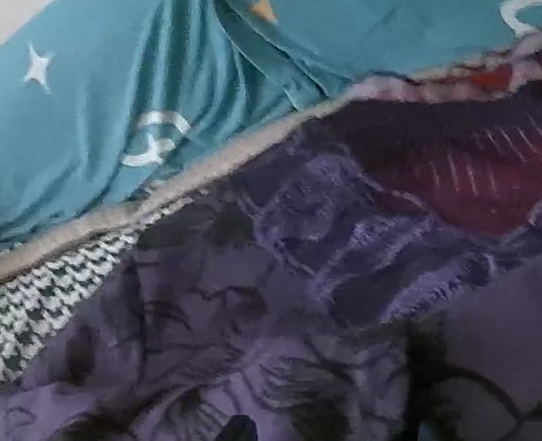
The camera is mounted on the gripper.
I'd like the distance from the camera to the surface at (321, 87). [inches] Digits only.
15.6
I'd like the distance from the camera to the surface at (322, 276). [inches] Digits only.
10.9
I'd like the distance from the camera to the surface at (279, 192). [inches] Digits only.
11.9
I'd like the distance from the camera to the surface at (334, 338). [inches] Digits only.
9.3
